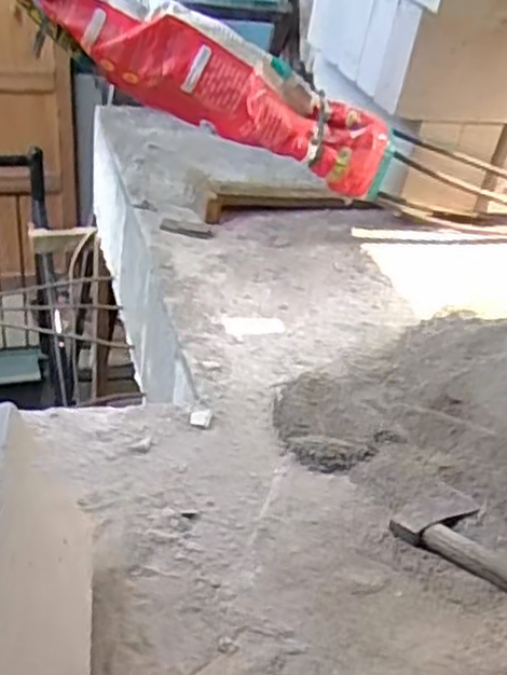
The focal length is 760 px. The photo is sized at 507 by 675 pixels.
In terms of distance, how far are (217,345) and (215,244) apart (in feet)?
1.15

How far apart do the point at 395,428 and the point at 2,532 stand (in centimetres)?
64.7

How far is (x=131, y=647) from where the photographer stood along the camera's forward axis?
0.75m

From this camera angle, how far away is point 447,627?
0.82 meters

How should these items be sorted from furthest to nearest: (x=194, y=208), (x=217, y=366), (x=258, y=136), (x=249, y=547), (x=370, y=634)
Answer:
(x=194, y=208)
(x=258, y=136)
(x=217, y=366)
(x=249, y=547)
(x=370, y=634)

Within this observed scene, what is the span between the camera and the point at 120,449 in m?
1.01

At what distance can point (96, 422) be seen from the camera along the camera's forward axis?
1048 millimetres

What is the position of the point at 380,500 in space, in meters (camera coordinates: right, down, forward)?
(0.167, 0.215, 0.979)

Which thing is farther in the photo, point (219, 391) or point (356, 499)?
point (219, 391)

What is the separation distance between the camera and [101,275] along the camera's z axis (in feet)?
6.54

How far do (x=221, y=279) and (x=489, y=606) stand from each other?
2.596 feet

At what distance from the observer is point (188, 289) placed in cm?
137.2

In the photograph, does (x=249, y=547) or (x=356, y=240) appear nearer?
(x=249, y=547)

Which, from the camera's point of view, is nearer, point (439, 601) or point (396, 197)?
point (439, 601)

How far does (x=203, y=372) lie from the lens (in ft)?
3.87

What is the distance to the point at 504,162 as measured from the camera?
1673mm

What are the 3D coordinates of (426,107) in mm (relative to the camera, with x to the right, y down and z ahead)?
(338, -439, 1579)

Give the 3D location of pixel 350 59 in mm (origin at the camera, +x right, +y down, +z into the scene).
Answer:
(204, -576, 1728)

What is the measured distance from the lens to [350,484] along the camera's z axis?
1.00 meters

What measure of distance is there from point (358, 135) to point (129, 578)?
39.32 inches

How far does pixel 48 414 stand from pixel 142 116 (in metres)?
1.17

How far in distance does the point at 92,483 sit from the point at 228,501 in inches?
6.90

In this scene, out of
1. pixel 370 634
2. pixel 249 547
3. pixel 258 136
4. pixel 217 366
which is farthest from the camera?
pixel 258 136
